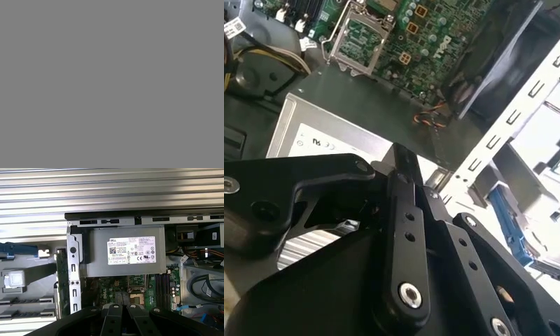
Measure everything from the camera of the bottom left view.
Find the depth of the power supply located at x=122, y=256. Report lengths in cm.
About 22 centimeters.
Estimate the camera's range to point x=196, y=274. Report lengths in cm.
About 38 centimeters.
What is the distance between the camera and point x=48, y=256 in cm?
About 37 centimeters.
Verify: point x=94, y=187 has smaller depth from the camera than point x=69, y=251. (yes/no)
No.
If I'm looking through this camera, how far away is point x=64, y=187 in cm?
About 37 centimeters.
